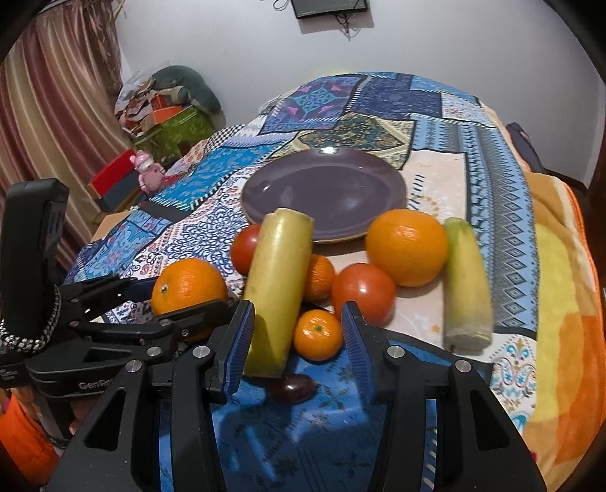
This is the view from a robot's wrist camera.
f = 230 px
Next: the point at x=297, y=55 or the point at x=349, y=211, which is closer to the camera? The point at x=349, y=211.
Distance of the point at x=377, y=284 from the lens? 14.2 centimetres.
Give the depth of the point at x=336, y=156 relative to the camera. 31.0 centimetres.
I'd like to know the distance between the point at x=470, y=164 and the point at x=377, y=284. 25.5 centimetres.
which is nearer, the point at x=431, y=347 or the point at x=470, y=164 The point at x=431, y=347.
